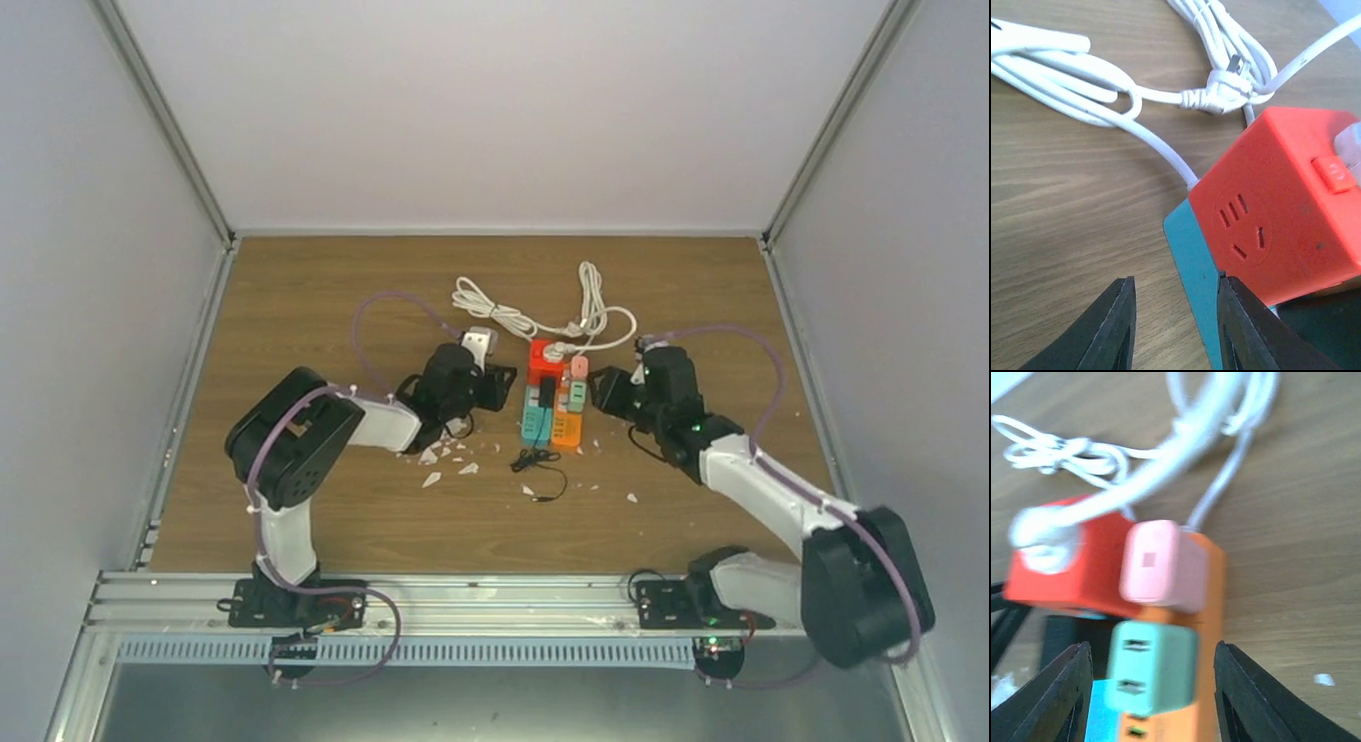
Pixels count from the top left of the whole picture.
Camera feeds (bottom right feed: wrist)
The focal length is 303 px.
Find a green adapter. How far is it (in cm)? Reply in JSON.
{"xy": [1150, 670], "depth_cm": 13.0}
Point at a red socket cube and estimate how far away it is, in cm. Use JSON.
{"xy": [1077, 569], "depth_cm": 15.1}
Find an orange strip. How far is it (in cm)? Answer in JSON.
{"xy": [1206, 619], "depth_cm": 17.7}
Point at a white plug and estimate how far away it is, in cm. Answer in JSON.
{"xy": [1041, 539], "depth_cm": 13.1}
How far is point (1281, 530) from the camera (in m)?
0.192
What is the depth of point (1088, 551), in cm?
15.4
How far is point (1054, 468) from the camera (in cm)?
32.3
